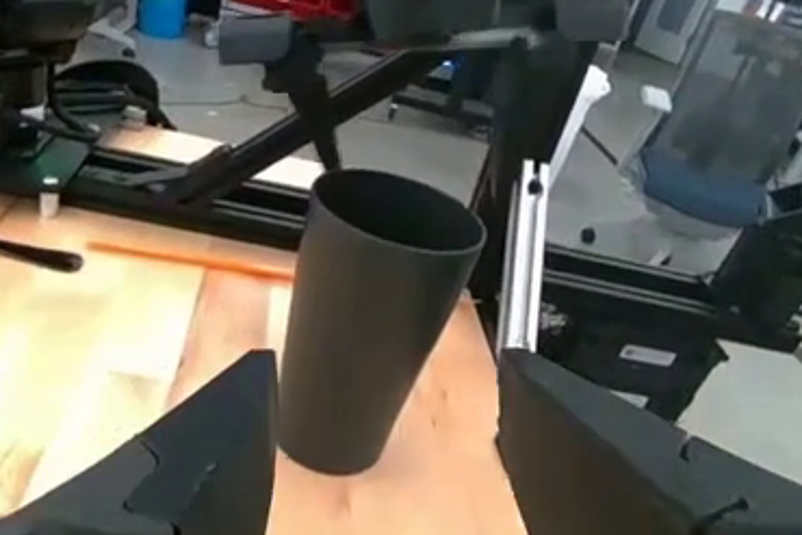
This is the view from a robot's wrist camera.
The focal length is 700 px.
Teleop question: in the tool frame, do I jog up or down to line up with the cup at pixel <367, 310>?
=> down
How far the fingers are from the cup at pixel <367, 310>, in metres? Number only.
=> 0.175
